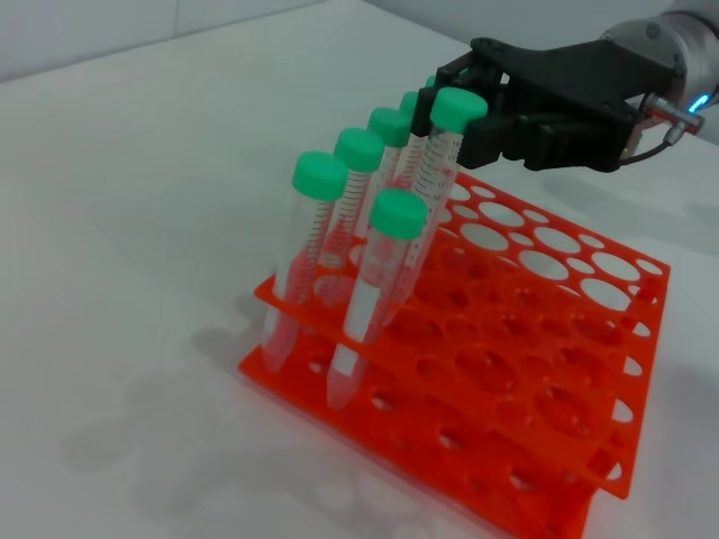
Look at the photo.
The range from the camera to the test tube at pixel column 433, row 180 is thirty centimetres.
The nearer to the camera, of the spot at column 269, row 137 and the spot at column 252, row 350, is the spot at column 252, row 350.
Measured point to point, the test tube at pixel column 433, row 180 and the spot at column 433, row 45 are fifty-nine centimetres apart.
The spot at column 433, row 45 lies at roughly eighty-four centimetres from the camera.
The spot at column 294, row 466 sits twenty-nine centimetres from the camera.
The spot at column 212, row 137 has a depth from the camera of fifty centimetres.
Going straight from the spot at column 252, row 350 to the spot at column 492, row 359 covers twelve centimetres.
